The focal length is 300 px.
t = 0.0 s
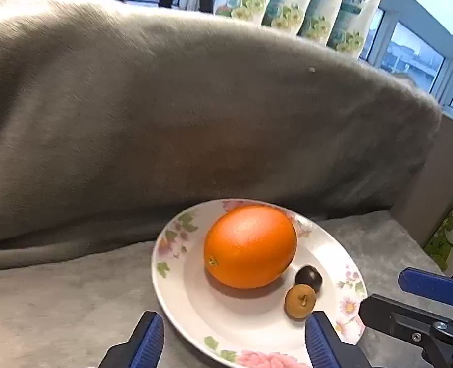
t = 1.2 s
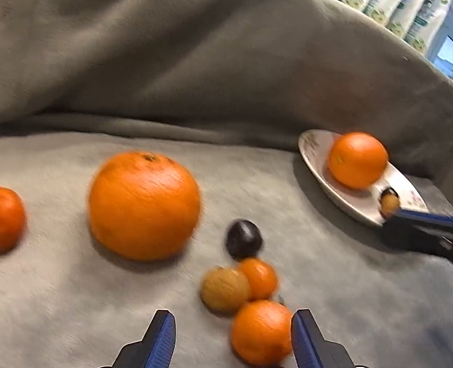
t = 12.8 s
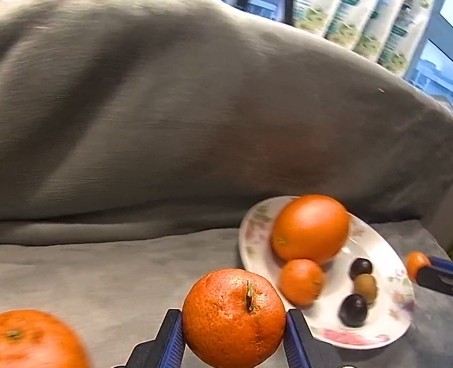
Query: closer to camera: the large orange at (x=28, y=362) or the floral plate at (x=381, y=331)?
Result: The large orange
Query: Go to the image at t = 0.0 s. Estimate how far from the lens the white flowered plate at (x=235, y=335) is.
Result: ~0.196 meters
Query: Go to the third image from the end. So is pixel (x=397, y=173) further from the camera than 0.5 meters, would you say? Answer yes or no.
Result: No
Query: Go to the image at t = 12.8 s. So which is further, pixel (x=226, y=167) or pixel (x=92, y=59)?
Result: Pixel (x=226, y=167)
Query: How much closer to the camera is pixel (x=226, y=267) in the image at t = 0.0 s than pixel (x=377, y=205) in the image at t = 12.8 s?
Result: 0.162 meters
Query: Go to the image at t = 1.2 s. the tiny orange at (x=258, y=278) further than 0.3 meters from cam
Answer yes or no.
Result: No
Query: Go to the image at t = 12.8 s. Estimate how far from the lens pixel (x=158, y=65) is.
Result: ~0.191 meters
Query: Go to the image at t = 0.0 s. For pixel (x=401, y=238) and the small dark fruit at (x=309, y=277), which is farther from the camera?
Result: Pixel (x=401, y=238)
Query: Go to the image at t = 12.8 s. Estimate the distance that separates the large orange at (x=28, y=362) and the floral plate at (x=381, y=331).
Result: ~0.246 meters
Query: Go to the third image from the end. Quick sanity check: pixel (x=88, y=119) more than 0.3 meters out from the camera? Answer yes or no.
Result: No
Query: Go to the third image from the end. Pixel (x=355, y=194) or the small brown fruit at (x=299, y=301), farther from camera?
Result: Pixel (x=355, y=194)
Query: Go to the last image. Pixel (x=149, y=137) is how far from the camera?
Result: ~0.208 meters
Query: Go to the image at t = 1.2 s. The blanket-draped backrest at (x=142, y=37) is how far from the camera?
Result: ~0.228 meters
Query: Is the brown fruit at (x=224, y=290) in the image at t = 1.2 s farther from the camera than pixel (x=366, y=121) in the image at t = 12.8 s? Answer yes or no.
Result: No
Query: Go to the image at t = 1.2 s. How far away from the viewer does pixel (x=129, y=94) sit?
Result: ~0.271 meters
